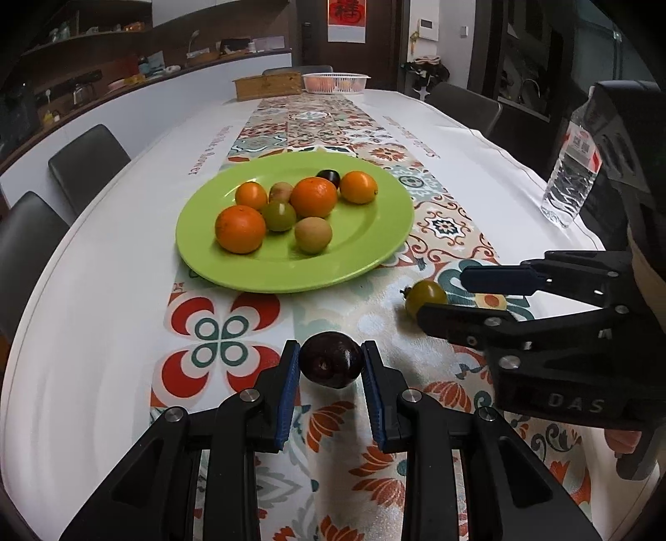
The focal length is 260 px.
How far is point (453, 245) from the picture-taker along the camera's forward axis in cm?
21.0

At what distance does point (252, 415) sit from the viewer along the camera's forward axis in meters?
0.07

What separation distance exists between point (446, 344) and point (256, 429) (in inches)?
5.00

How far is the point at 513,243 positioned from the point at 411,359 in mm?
183

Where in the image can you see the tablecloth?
[104, 292]

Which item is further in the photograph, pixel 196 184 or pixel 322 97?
pixel 322 97

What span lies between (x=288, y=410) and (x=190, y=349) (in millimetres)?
101

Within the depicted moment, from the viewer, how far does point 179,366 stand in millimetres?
137

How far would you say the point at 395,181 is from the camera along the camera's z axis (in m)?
0.24

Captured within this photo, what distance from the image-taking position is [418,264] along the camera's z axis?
0.19 m

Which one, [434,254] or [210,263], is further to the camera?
[434,254]

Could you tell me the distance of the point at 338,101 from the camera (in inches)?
24.95

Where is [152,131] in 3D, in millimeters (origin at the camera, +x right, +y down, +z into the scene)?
(-1042, -886, 1030)

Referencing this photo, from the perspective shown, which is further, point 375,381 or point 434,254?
point 434,254

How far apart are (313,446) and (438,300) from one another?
4.34 inches

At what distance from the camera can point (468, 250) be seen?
20.6cm

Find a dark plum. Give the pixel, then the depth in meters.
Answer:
(331,360), 0.106 meters

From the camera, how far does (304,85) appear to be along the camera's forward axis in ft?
2.52

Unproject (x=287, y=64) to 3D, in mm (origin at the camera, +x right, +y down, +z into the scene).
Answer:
(-304, -1537, 1299)
